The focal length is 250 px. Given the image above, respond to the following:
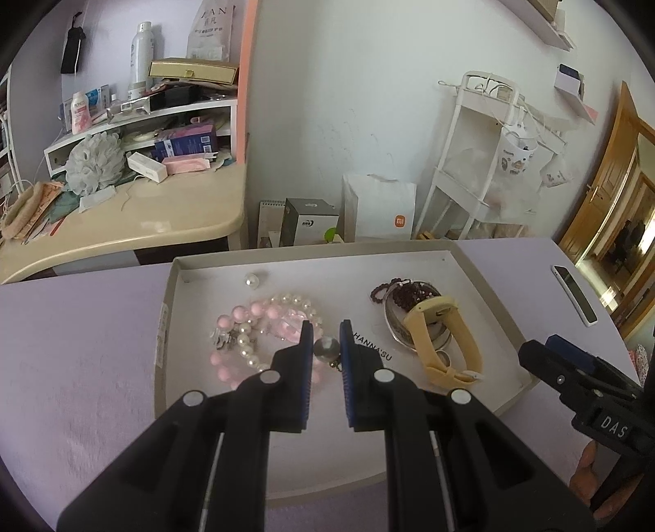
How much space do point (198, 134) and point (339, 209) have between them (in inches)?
22.17

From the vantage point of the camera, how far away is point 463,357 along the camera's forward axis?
190mm

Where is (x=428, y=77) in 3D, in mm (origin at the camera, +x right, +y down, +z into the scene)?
(301, -563, 544)

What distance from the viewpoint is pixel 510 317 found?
0.653 ft

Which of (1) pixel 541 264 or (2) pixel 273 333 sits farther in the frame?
(1) pixel 541 264

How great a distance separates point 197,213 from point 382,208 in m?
0.596

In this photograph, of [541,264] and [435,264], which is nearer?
[435,264]

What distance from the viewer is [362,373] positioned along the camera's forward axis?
7.8 centimetres

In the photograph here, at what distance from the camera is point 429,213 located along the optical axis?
32.55 inches

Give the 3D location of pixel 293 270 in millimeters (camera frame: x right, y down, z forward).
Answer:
(-30, 3, 225)

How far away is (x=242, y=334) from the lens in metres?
0.177

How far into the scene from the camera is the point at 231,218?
29.5 cm

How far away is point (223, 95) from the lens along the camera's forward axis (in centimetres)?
36.1

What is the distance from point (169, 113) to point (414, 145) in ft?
2.318

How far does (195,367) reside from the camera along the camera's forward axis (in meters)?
0.150

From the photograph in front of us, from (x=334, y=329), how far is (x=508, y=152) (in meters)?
0.560

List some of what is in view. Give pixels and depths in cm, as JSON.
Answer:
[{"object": "tray", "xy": [504, 393], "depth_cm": 16.2}, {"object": "desk", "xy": [156, 225], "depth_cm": 26.9}]

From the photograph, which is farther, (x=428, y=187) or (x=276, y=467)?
(x=428, y=187)
